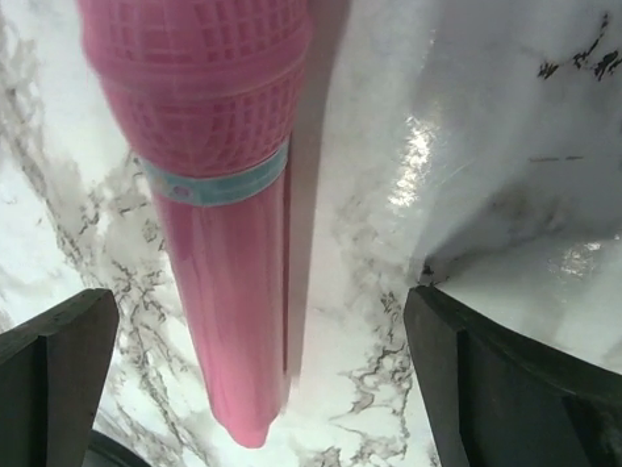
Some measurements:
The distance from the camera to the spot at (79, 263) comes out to 24.2 cm.
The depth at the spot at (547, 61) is 10.4 cm.
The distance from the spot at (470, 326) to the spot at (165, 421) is 28.2 cm.
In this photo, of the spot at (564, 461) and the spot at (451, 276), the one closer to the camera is the spot at (564, 461).
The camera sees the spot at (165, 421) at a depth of 33.6 cm.
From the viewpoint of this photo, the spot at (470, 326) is 10.8 cm away.
